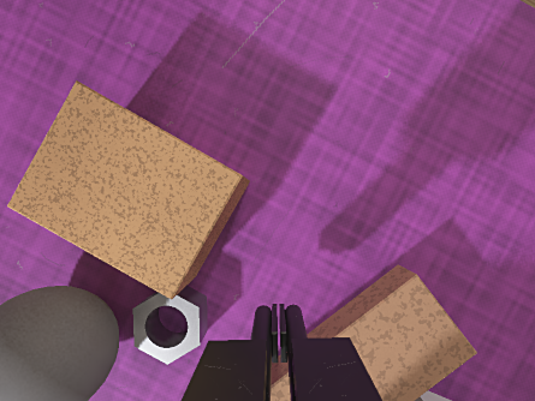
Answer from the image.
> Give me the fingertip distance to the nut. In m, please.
About 0.064 m straight-line.
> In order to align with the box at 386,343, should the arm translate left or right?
Looks like right.
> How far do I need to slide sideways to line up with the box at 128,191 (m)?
0.061 m left or so.
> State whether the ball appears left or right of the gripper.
Confirmed: left.
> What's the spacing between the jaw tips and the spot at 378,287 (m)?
approx 0.055 m
